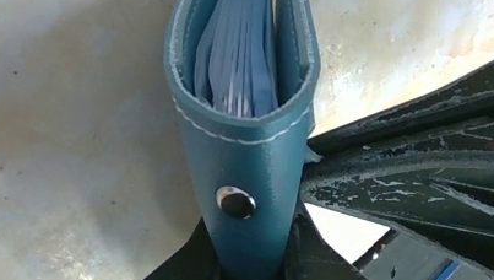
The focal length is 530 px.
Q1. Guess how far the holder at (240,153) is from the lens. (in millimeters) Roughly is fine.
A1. 80

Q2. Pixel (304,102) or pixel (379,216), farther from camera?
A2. pixel (379,216)

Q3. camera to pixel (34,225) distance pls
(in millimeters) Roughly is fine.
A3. 132

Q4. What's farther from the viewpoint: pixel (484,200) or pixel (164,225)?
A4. pixel (164,225)

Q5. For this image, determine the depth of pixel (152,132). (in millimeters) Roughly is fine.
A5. 143

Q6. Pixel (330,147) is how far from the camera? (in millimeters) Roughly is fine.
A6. 138

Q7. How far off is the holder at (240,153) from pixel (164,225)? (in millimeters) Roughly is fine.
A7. 85

